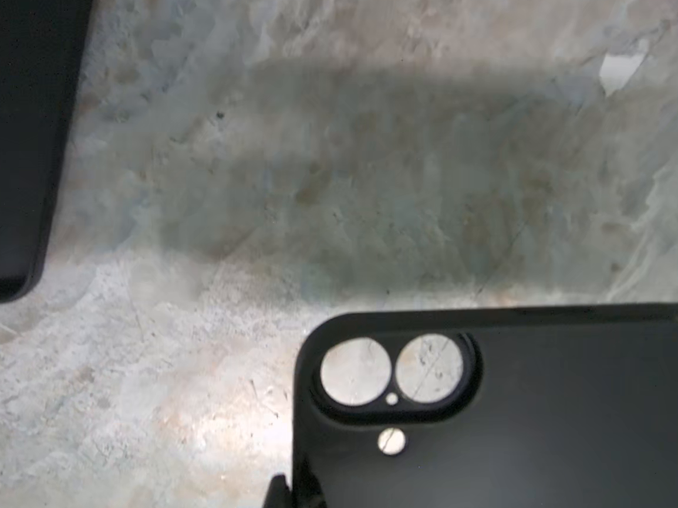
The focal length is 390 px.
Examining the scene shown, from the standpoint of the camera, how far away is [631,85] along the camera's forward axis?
0.613 ft

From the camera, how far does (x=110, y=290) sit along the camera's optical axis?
0.149 metres

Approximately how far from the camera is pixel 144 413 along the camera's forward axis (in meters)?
0.158

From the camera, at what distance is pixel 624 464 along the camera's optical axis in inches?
4.17

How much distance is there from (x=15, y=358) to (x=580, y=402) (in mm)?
192

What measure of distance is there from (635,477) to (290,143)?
0.465 ft

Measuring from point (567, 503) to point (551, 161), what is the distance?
0.128m

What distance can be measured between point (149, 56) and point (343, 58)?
73 millimetres

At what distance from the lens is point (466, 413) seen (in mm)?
96

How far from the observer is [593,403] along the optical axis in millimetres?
101

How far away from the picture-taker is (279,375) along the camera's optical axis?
0.169 m

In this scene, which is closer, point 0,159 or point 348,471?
point 348,471

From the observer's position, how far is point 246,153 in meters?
0.154

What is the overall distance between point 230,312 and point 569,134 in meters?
0.161

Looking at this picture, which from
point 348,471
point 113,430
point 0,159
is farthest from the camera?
point 113,430

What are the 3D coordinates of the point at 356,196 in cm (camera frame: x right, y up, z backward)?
(0.6, 2.2, -16.6)

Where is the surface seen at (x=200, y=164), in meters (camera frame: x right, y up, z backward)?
(-0.055, 0.033, -0.151)

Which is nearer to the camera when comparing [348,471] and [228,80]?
[348,471]

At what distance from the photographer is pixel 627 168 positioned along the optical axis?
0.630 ft

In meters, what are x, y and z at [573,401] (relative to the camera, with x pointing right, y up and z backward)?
(0.055, -0.033, -0.100)

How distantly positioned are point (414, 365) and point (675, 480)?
90mm

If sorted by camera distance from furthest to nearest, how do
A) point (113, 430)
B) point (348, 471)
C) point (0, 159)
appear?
point (113, 430)
point (0, 159)
point (348, 471)

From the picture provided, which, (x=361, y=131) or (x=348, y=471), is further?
(x=361, y=131)
